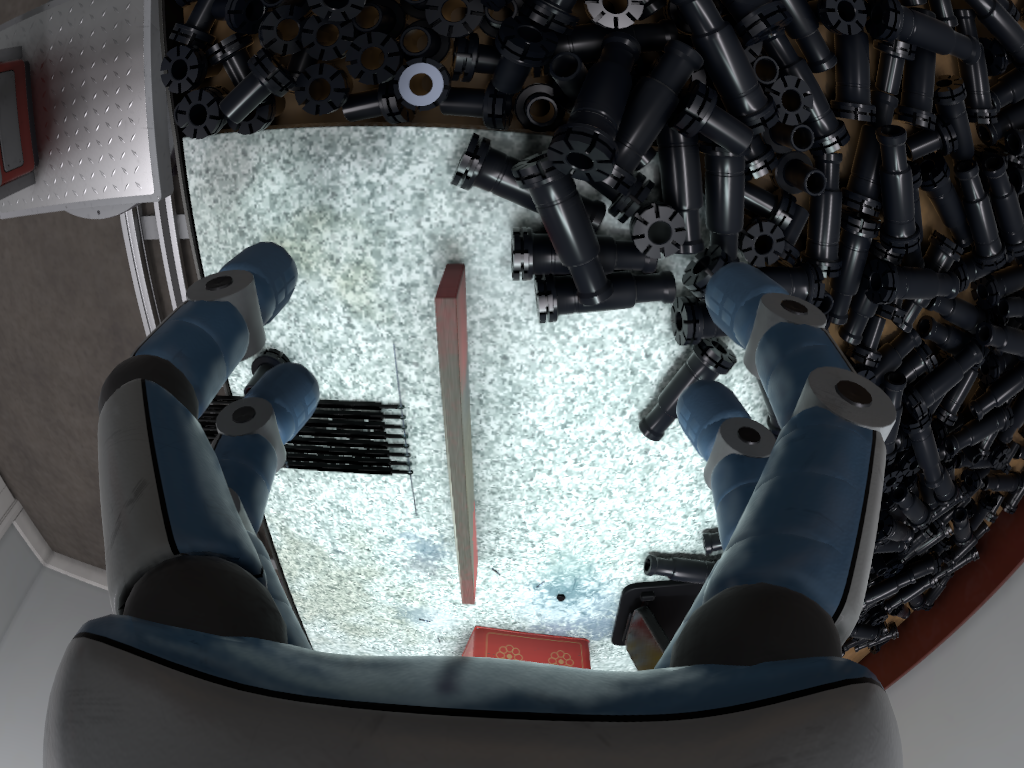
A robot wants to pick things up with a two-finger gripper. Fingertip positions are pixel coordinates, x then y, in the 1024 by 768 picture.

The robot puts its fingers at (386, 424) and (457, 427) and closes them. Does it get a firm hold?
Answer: No

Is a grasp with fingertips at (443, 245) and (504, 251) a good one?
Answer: No

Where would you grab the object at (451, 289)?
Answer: [[436, 455], [488, 456]]

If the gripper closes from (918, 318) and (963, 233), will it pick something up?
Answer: No

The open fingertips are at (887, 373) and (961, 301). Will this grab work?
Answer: No

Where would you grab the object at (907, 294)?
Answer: [[833, 257], [929, 182]]

